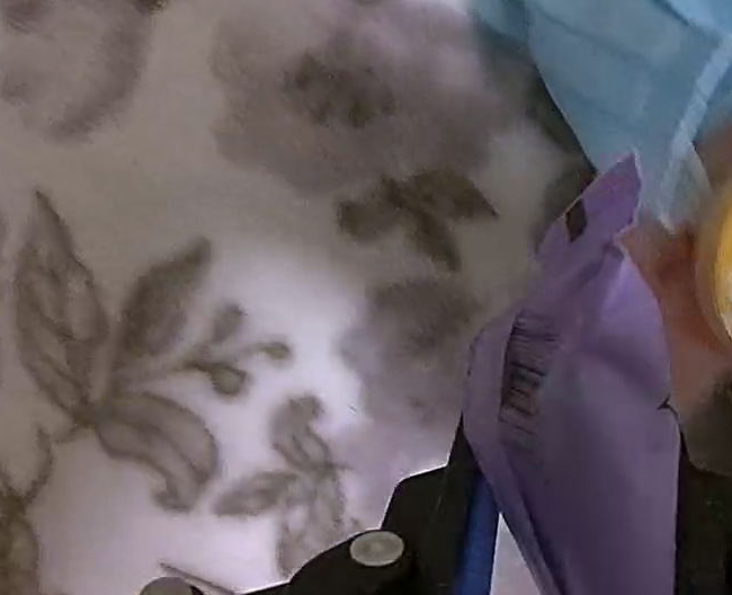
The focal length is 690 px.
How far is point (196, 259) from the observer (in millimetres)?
163

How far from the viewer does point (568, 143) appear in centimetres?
16.8

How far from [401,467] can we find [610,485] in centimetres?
8.5

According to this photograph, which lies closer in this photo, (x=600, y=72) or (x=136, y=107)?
(x=600, y=72)

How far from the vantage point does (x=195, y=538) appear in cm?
16.0

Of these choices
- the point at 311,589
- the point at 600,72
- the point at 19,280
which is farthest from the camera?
the point at 19,280

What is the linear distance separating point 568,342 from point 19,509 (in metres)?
0.15

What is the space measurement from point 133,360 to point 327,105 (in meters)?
0.08

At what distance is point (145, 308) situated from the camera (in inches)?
6.38

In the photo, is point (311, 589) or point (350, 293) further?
point (350, 293)

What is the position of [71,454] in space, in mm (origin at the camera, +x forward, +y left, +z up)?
(159, 75, -39)

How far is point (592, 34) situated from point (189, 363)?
0.12 metres

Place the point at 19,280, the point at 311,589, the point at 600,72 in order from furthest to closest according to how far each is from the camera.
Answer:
the point at 19,280 > the point at 600,72 > the point at 311,589

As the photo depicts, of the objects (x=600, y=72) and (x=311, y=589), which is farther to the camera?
(x=600, y=72)

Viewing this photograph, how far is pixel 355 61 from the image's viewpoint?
0.547 feet

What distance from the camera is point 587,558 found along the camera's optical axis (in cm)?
8.3

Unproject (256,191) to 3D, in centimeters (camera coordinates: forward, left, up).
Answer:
(16.4, 2.7, 2.5)

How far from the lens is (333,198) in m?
0.17

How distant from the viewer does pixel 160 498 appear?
0.525 feet

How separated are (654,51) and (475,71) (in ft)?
0.20

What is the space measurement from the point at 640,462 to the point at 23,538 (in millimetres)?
153

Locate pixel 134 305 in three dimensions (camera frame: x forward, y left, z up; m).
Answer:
(0.162, 0.057, -0.003)

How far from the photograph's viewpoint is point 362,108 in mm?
166
